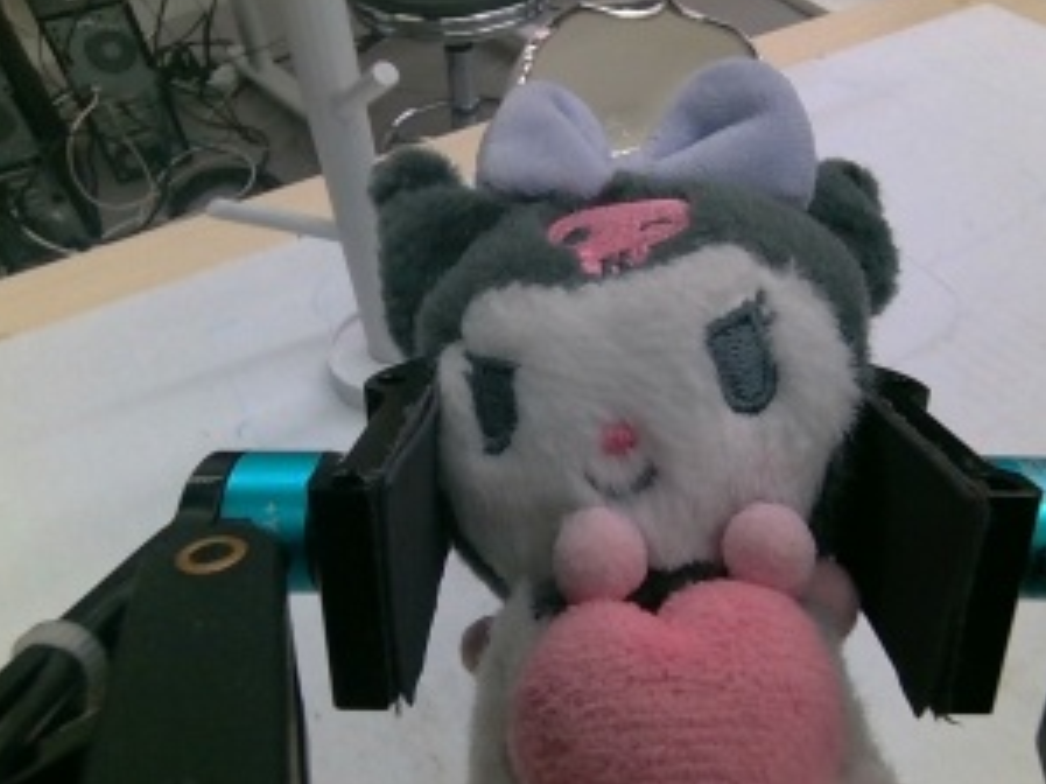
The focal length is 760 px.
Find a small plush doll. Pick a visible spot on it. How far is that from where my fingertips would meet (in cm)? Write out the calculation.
Where the fingertips would meet: pixel (628, 428), depth ≈ 11.4 cm
Small plush doll: pixel (638, 295), depth ≈ 8.4 cm
Forward = object depth − fingertip depth = 8.4 − 11.4 = -3.0 cm
Right of the fingertips ≈ -0.1 cm
Down from the fingertips ≈ -1.7 cm
Total distance = √(forward² + right² + down²) = √((-3.0)² + (-0.1)² + (-1.7)²) = 3.4 cm
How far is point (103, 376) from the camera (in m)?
0.351
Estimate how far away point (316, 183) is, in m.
0.494
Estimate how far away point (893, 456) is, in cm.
8.2
